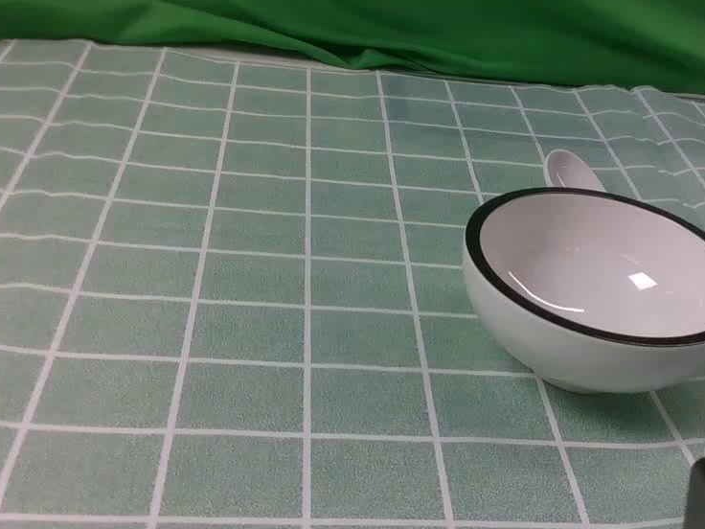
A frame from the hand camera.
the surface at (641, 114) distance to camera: 59.8 cm
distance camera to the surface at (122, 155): 47.8 cm
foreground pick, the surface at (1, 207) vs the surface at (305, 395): the surface at (305, 395)
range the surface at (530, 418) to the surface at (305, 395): 8.8 cm
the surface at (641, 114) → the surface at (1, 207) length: 41.3 cm
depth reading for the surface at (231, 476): 29.3 cm
